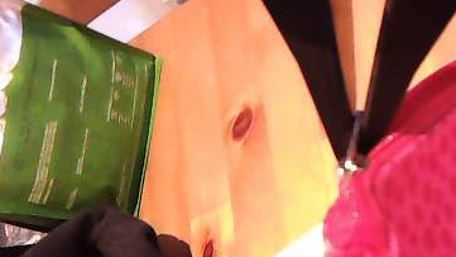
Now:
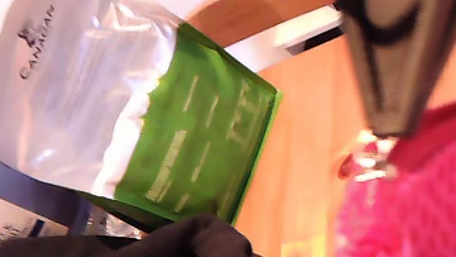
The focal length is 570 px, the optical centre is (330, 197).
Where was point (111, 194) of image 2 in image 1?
out of view
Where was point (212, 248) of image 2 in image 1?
[111, 241]
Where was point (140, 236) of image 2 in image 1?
[39, 239]
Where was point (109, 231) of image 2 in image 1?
[10, 239]
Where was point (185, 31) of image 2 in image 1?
[30, 12]
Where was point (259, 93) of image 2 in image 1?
[134, 63]
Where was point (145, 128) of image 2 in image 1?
[9, 128]
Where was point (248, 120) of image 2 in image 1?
[128, 96]
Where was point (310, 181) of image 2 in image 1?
[206, 149]
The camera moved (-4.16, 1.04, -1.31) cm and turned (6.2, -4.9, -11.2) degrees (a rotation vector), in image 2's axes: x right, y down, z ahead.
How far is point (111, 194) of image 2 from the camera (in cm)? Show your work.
Same point in image 1: out of view, so can't triangulate
Estimated depth ≈ 44.7 cm
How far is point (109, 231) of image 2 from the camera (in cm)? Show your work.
Same point in image 1: (10, 239)
Lens distortion: small
With the camera's turn undone = (10, 239) rotated by (-6.2, 4.9, 11.2) degrees = (61, 242)
Disparity in x = 61 − 109 = -48 px
Pixels from centre = 61 − 330 = -269 px
Depth = (focal length × move right − pixels from centre × move ahead) / disparity = (570 × (-4.16) − (-269) × (-1.31)) / (-48) = (-2371.2 − 352.39) / (-48) = -2723.59 / (-48) = 56.7 cm
